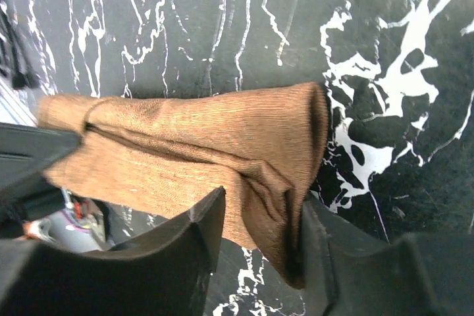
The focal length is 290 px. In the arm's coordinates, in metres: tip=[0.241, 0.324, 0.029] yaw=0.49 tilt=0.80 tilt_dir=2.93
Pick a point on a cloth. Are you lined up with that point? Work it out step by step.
Cloth: at (168, 148)
Spot straight below the gripper: (259, 194)
Offset right in the image ≈ -0.065 m
Offset up in the image ≈ 0.013 m
Image right, in the arm's axes = (cos(yaw), sin(yaw)) = (cos(0.49), sin(0.49)) = (0.882, 0.471)
Image up, in the arm's axes = (-sin(yaw), cos(yaw)) = (-0.471, 0.882)
Move = offset right × image right + offset up × image up = -0.065 × (0.882, 0.471) + 0.013 × (-0.471, 0.882) = (-0.063, -0.019) m
Target = tip + move = (0.241, 0.324) + (-0.063, -0.019) = (0.178, 0.305) m
Distance to move = √((-0.063)² + (-0.019)²) = 0.066 m
Lined up (within 0.02 m)? 0.066 ≥ 0.02, so no
